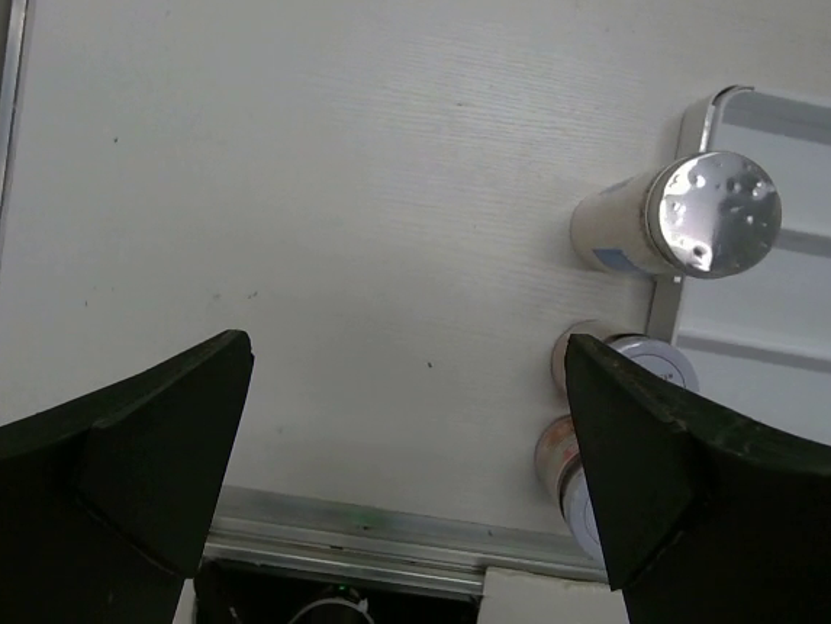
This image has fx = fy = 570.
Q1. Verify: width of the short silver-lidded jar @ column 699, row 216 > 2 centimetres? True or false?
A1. true

